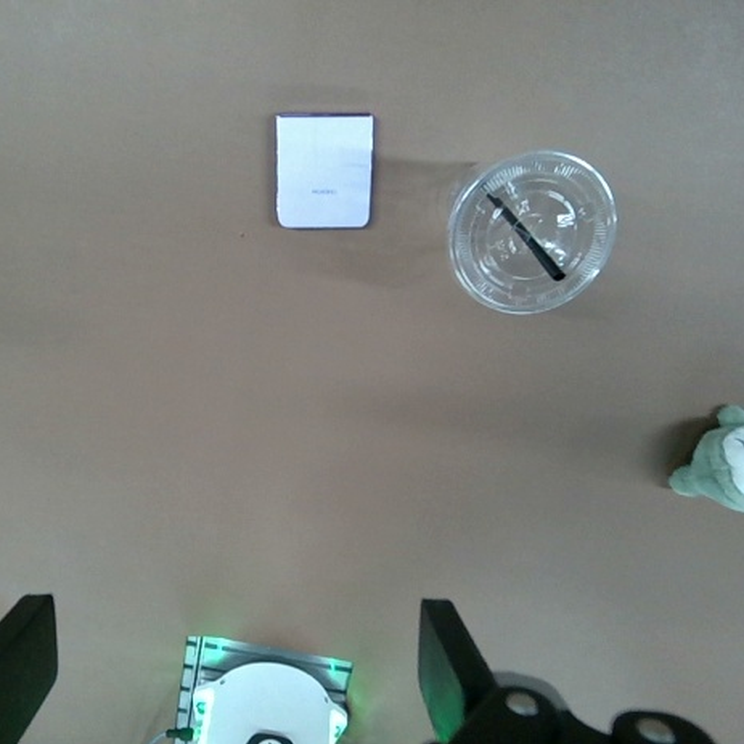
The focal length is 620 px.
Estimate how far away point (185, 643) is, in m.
0.727
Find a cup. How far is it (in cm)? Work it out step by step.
Location: (534, 230)
Edge pixels: (448, 243), (616, 223)
Size in the image = sqrt((616 - 448)^2 + (243 - 223)^2) = 169 px
True size ≈ 9.9 cm
Depth = focal length * true size / size in the image = 620 * 9.9 / 169 = 36.3 cm
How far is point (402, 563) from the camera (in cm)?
65.7
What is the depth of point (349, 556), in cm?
65.8
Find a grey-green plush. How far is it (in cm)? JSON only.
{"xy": [739, 466], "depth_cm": 51.6}
